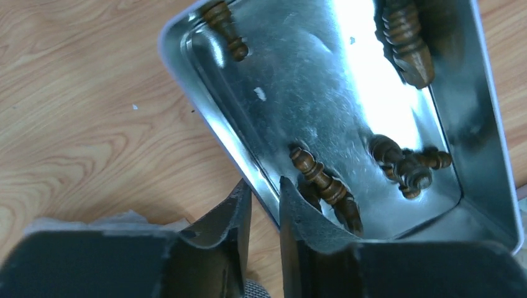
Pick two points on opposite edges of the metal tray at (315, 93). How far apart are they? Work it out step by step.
Actual size ≈ 16.2 cm
Opposite edges: (209, 125), (501, 125)
Size in the image = 501 − 209 = 292 px
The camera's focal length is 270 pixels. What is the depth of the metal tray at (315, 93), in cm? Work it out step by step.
Distance from the camera = focal length × actual size ÷ size in the image = 270 × 16.2 ÷ 292 = 15.0 cm
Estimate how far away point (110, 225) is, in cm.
18.9
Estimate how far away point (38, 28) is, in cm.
14.1
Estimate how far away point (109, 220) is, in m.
0.19
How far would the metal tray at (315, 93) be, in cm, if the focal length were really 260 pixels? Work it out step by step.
Distance from the camera = focal length × actual size ÷ size in the image = 260 × 16.2 ÷ 292 = 14.4 cm
